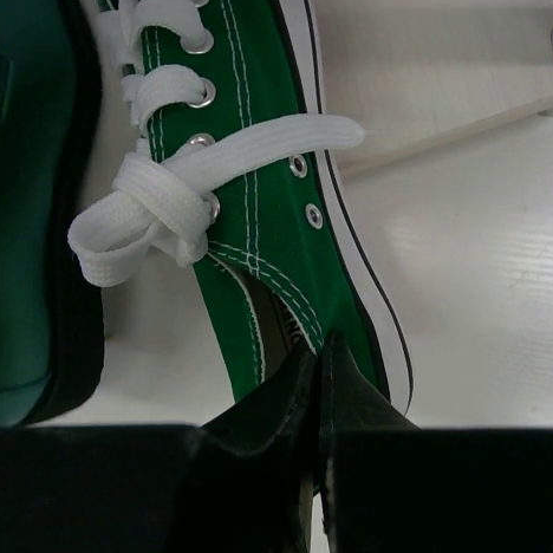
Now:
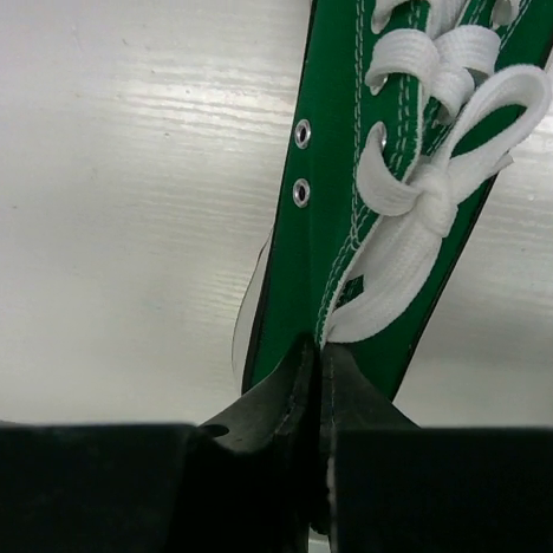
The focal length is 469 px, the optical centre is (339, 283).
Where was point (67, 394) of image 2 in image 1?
out of view
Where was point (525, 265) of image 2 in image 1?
out of view
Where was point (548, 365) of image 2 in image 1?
out of view
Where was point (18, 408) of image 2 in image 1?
out of view
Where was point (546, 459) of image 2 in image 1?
on the gripper
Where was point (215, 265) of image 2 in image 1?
out of view
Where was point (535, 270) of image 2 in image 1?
out of view
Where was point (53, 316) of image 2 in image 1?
out of view
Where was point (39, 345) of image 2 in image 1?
out of view
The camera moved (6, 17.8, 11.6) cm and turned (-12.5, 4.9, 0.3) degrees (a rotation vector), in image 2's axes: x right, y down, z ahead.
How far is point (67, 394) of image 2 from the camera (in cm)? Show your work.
Match in image 1: out of view, so can't triangulate
Depth ≈ 22.8 cm
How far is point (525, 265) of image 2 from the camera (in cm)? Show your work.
Match in image 1: out of view, so can't triangulate
Depth ≈ 19.3 cm
